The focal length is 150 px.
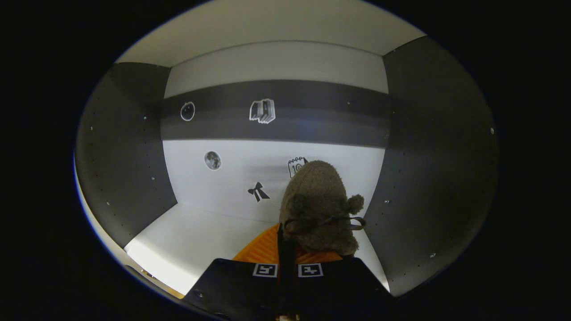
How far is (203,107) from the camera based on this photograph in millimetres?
226

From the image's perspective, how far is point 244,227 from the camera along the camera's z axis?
276mm

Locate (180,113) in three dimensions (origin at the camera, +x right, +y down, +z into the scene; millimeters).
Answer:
(-229, -125, 229)

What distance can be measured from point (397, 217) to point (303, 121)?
9.42 inches

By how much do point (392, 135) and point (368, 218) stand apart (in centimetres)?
20.1

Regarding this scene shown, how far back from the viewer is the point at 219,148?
0.250 metres

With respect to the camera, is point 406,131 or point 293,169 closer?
point 406,131

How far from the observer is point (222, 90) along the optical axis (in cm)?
21.4

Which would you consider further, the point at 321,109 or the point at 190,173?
the point at 190,173

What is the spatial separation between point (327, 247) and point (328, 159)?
6.99 inches

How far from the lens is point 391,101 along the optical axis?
182 millimetres

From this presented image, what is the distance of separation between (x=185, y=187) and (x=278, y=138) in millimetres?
272

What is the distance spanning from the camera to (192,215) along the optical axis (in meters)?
0.285

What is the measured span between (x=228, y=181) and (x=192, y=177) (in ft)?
0.318

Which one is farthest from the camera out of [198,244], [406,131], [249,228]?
[249,228]

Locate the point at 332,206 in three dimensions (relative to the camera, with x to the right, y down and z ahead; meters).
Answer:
(0.045, 0.047, 0.127)

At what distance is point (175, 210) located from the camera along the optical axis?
0.284 m

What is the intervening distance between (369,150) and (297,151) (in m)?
0.132

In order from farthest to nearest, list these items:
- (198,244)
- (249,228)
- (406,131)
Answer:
(249,228) > (198,244) > (406,131)

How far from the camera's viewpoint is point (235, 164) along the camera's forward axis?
25.8 centimetres

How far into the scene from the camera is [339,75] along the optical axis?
19.1 centimetres

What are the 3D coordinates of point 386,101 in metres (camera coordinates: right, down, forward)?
(0.188, -0.132, 0.193)

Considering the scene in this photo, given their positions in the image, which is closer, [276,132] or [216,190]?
[276,132]
